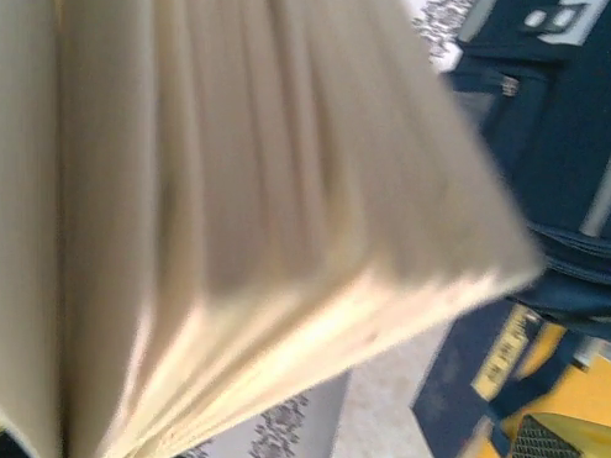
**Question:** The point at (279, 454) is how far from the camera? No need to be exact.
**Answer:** 74 centimetres.

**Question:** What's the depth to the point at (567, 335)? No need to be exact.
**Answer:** 36 centimetres.

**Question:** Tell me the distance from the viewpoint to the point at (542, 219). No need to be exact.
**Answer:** 33 centimetres.

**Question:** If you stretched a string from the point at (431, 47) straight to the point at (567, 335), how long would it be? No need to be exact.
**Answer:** 51 centimetres.

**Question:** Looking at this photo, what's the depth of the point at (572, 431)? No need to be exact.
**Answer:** 8 centimetres.

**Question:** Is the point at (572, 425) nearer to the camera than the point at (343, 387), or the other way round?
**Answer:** The point at (572, 425).

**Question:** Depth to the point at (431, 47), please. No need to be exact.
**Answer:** 74 centimetres.

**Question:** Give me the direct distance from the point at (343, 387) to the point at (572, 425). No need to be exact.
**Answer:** 72 centimetres.

